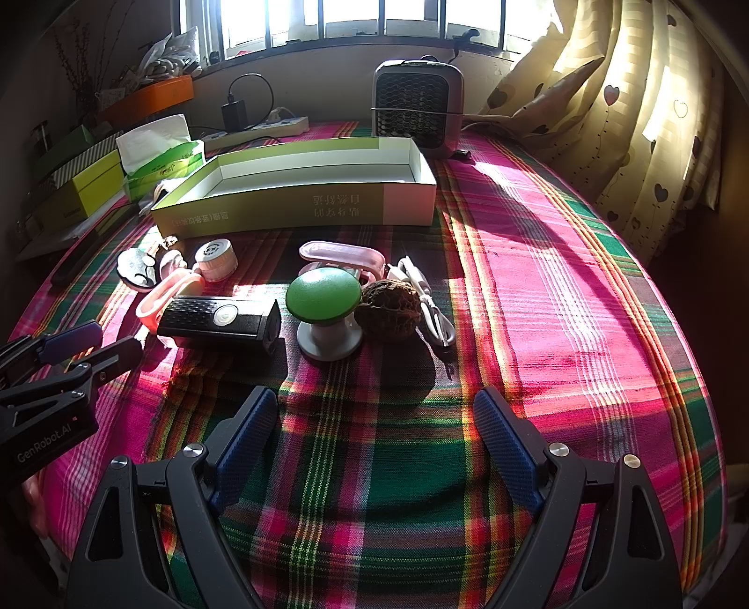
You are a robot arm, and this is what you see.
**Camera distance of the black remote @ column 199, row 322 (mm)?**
123 millimetres

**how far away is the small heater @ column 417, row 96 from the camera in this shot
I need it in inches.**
10.6 inches

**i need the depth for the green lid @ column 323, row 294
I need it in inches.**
4.8 inches

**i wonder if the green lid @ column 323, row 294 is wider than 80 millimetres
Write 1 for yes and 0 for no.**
0

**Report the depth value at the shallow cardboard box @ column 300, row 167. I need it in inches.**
12.0 inches

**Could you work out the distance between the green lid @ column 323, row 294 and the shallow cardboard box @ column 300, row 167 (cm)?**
25.5 centimetres

